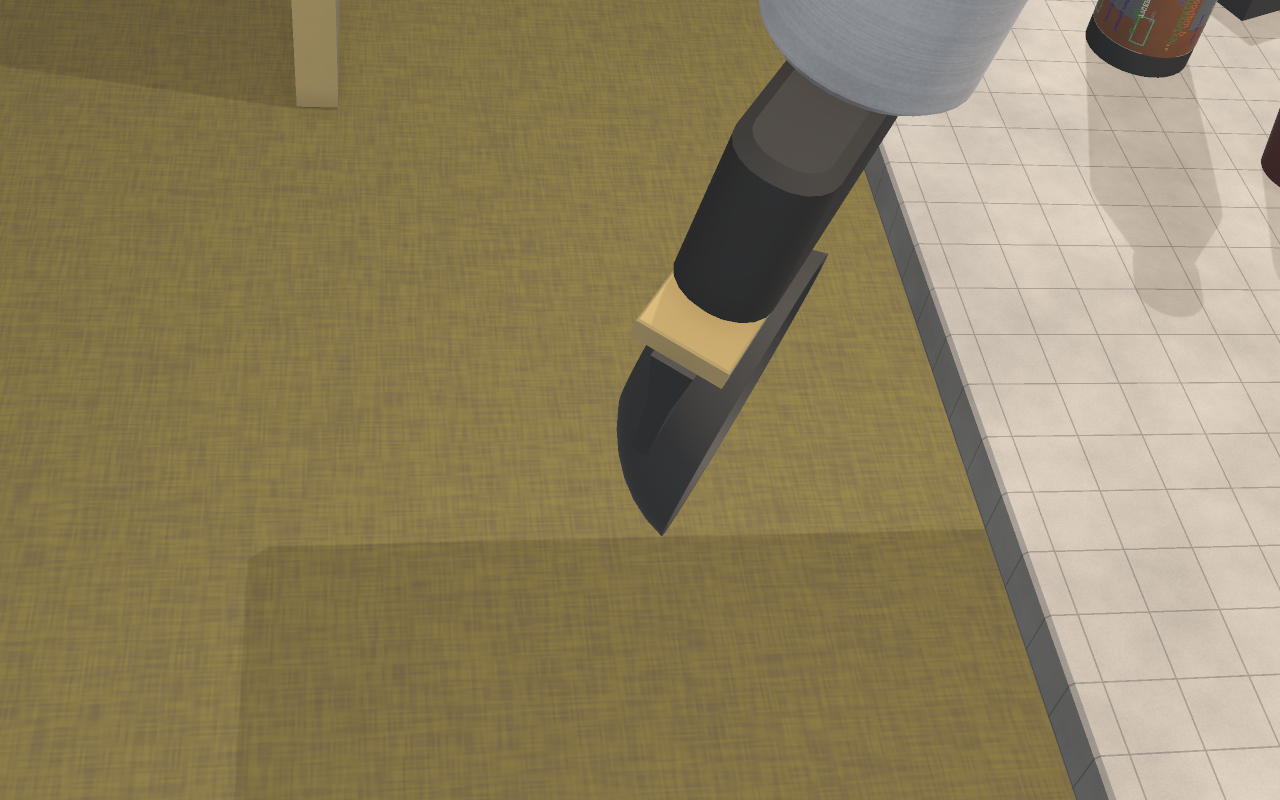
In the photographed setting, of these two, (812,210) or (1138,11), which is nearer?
(812,210)

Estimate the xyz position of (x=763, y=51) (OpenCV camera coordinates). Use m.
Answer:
(0.202, -0.569, 2.448)

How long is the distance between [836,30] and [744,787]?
1351 millimetres

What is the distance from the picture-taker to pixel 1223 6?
99.6 cm

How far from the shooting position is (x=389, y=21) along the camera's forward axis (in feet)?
7.776

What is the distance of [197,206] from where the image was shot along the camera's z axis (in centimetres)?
203.6

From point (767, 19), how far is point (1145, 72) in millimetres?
682

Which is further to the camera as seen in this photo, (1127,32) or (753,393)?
(753,393)

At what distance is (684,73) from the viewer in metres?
2.380

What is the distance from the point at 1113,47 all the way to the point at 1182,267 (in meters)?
0.185

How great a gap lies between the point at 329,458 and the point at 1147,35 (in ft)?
3.744

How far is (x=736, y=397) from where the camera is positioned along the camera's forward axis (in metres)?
0.373

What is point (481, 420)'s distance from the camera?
6.069 ft

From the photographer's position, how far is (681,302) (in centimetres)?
33.2

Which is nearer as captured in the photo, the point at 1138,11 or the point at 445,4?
the point at 1138,11

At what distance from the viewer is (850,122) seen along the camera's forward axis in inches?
12.36

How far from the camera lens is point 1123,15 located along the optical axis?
91.1cm

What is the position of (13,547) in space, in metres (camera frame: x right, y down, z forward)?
(-0.687, 0.162, 1.643)

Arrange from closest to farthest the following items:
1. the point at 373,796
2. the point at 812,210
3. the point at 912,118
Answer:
the point at 812,210
the point at 912,118
the point at 373,796

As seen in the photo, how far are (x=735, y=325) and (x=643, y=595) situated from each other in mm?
1397

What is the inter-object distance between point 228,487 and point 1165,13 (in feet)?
3.933

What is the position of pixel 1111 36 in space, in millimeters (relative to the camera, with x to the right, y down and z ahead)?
(291, -224, 924)

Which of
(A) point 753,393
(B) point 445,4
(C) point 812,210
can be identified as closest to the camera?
(C) point 812,210
